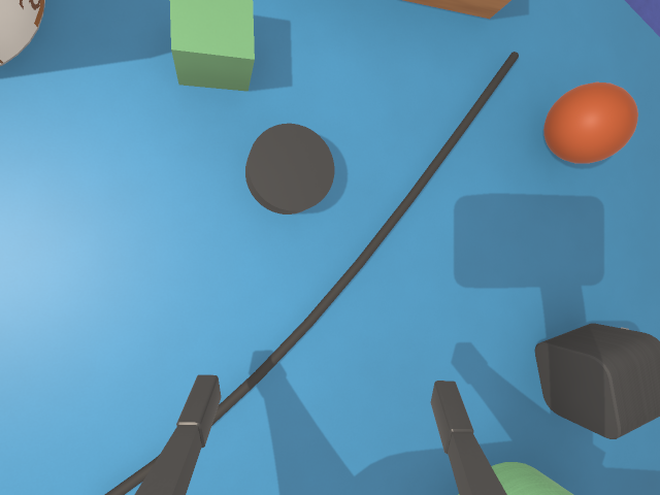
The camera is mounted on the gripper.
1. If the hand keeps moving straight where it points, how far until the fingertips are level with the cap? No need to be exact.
6 centimeters
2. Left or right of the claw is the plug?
right
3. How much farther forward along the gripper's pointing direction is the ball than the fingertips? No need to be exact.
10 centimeters
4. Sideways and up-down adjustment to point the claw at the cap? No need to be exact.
left by 2 centimeters, up by 6 centimeters
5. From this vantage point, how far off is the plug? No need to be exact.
18 centimeters
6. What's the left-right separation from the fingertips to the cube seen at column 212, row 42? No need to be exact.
left by 4 centimeters
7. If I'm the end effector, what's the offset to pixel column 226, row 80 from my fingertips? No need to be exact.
left by 4 centimeters, up by 10 centimeters, forward by 8 centimeters
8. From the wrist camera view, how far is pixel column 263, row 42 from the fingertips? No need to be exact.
15 centimeters
